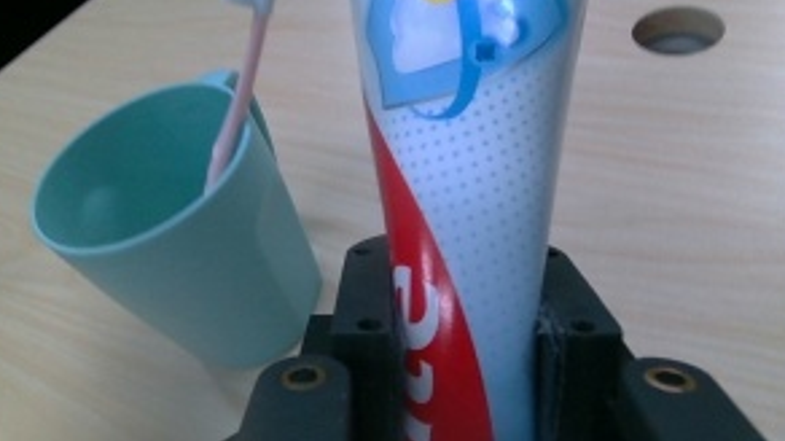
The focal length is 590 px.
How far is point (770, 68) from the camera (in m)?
0.303
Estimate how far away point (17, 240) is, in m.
0.368
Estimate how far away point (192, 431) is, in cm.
25.2
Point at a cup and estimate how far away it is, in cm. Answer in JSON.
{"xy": [197, 254], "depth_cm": 19.6}
